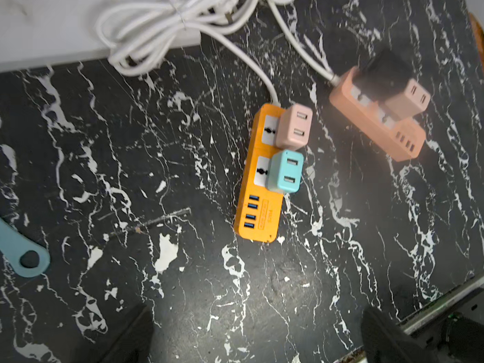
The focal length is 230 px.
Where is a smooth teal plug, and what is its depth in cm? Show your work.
Pixel: (283, 177)
Opposite edges: (281, 193), (288, 150)
Apparent span = √((288 - 281)² + (193 - 150)²) = 44 px
Actual span ≈ 4.3 cm
Distance from the camera = focal length · actual span / apparent span = 230 · 4.3 / 44 = 22.5 cm
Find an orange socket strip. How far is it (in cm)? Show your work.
Pixel: (258, 209)
Opposite edges: (253, 240), (276, 106)
Apparent span = √((276 - 253)² + (240 - 106)²) = 136 px
Actual span ≈ 15.6 cm
Distance from the camera = focal length · actual span / apparent span = 230 · 15.6 / 136 = 26.4 cm
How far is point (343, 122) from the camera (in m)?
0.36
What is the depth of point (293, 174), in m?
0.24
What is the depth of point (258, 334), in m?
0.30
